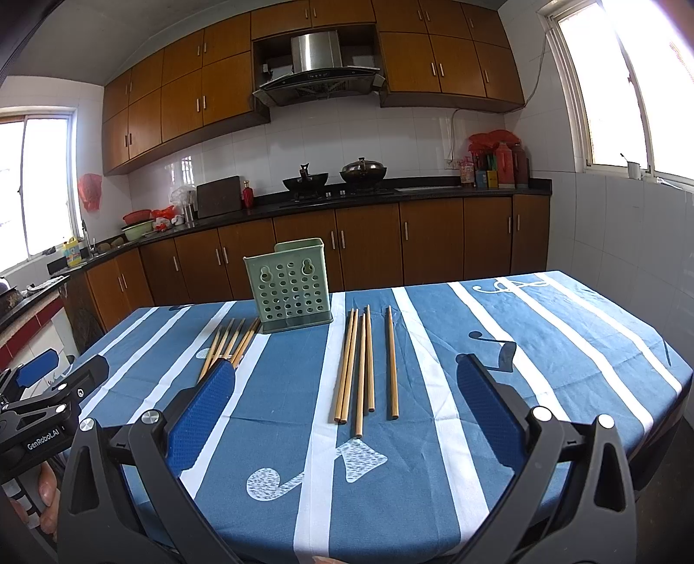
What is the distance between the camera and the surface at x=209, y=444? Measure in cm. 23.0 cm.
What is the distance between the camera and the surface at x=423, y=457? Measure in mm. 208 mm.
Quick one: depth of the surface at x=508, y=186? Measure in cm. 162.3 cm.
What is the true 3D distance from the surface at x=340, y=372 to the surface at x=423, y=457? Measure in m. 0.167 m.
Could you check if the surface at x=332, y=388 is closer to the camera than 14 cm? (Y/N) N.
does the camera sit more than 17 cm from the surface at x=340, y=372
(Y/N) Y.
